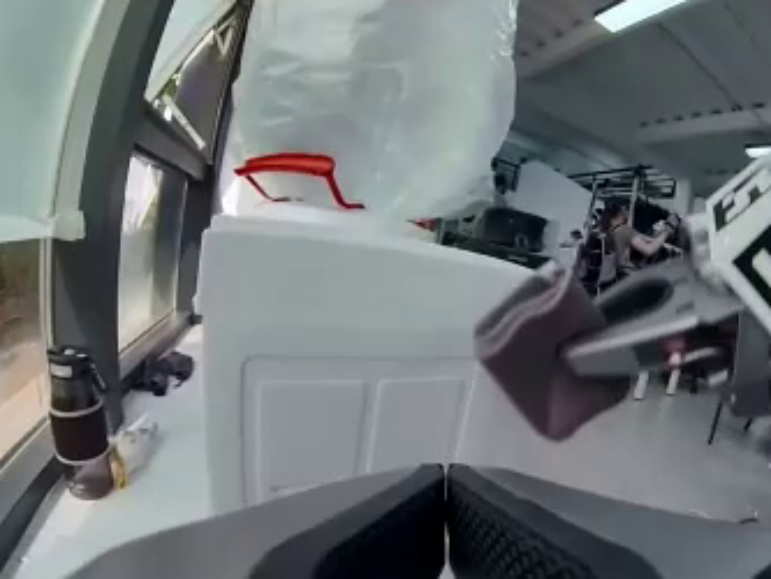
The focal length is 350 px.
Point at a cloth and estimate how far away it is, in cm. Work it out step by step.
Pixel: (533, 357)
Edge pixels: (504, 392), (602, 318)
Apparent size = √((602 − 504)² + (392 − 318)²) = 123 px
True size ≈ 8.0 cm
Depth = focal length × true size ÷ apparent size = 350 × 8.0 ÷ 123 = 22.8 cm
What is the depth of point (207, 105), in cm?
124.2
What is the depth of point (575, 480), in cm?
138.4
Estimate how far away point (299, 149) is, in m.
0.255
